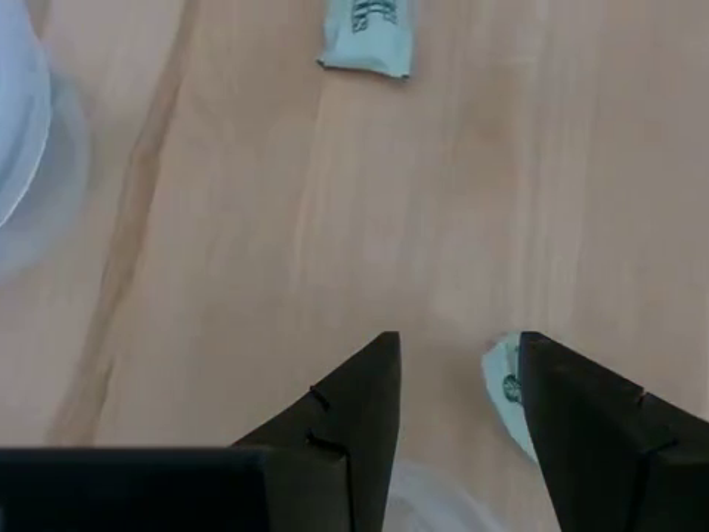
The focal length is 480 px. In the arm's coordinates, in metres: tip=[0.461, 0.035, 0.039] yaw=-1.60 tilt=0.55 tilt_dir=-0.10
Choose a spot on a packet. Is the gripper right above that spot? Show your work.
Packet: pixel (505, 387)
Spot straight below the gripper: (441, 352)
Error right in the picture ≈ 0.020 m
Error up in the picture ≈ -0.010 m
Picture right, in the arm's axes = (cos(yaw), sin(yaw)) = (cos(-1.60), sin(-1.60)) = (-0.029, -1.000)
Picture up, in the arm's axes = (-sin(yaw), cos(yaw)) = (1.000, -0.029)
Move = error right × picture right + error up × picture up = 0.020 × (-0.029, -1.000) + (-0.010) × (1.000, -0.029) = (-0.011, -0.020) m
Target = tip + move = (0.461, 0.035) + (-0.011, -0.020) = (0.450, 0.015) m
Distance to move = √((-0.011)² + (-0.020)²) = 0.023 m
Lined up (within 0.02 m)? 0.023 ≥ 0.02, so no
